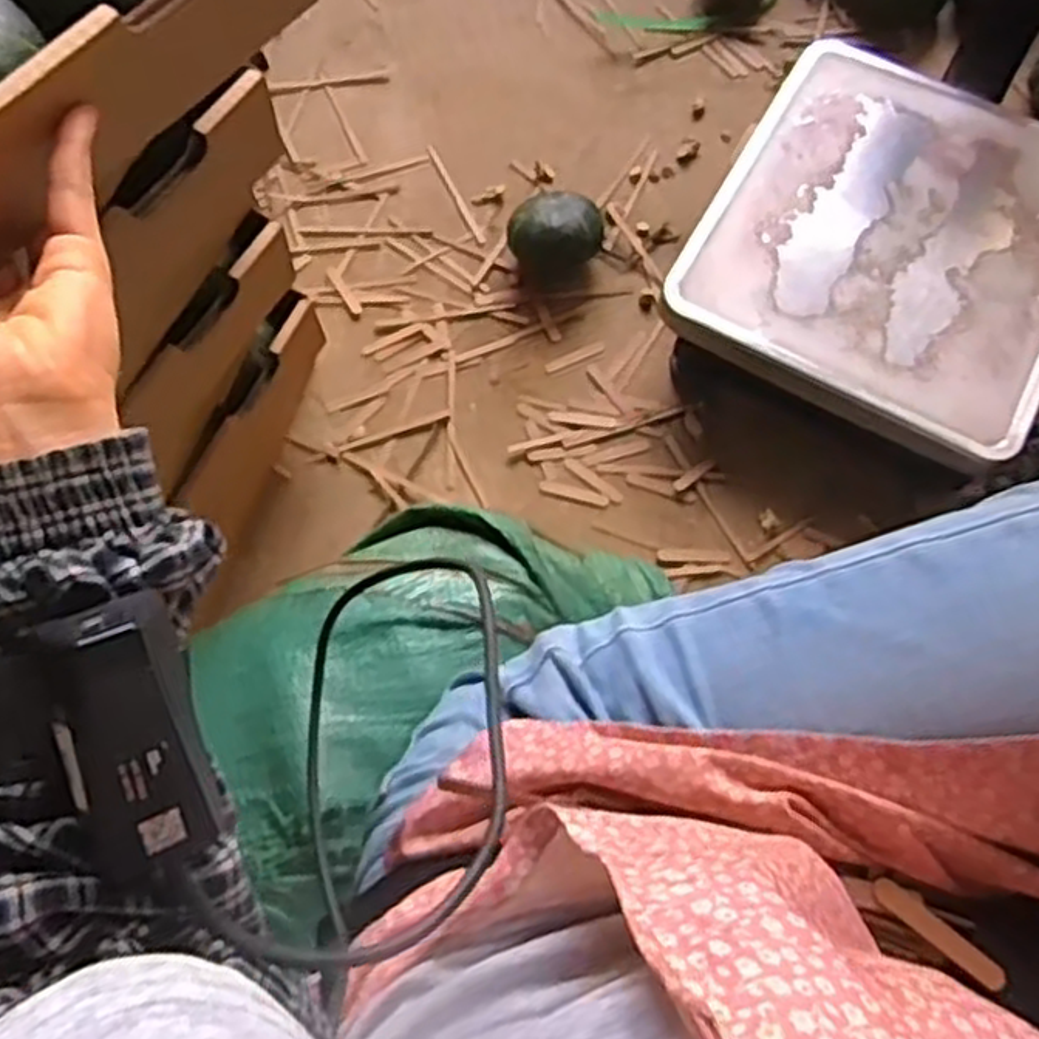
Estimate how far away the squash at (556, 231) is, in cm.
92.7
